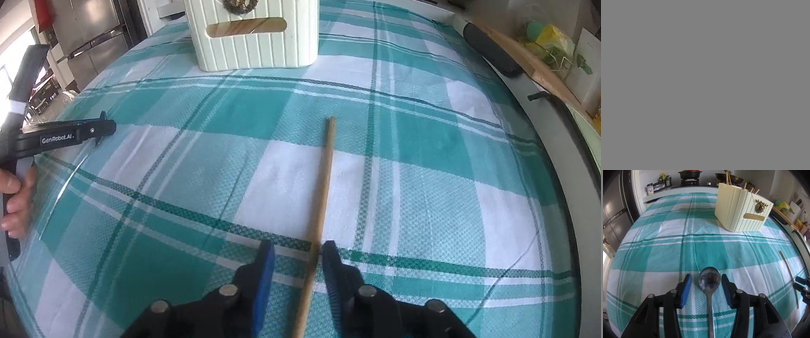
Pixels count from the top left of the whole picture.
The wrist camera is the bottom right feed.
Taking depth into account, what's the distance between the shiny steel spoon seen at (710, 282) and pixel (655, 293)?
A) 0.098 meters
B) 0.047 meters
C) 0.011 meters
D) 0.023 meters
Answer: A)
In this picture, how far from the camera is the shiny steel spoon seen at (710, 282)?
A) 0.517 meters
B) 1.110 meters
C) 0.112 meters
D) 0.241 meters
Answer: C)
does pixel (673, 233) sit closer to the lens than pixel (662, 218) does
A) No
B) Yes
Answer: B)
please estimate depth for pixel (689, 224)
A) 0.123 meters
B) 0.070 meters
C) 0.215 meters
D) 0.376 meters
Answer: C)
Compared with pixel (740, 265), is pixel (709, 324) farther from the camera?
A) Yes
B) No
Answer: B)
Say the depth of pixel (647, 214).
A) 1.185 meters
B) 0.269 meters
C) 0.564 meters
Answer: B)
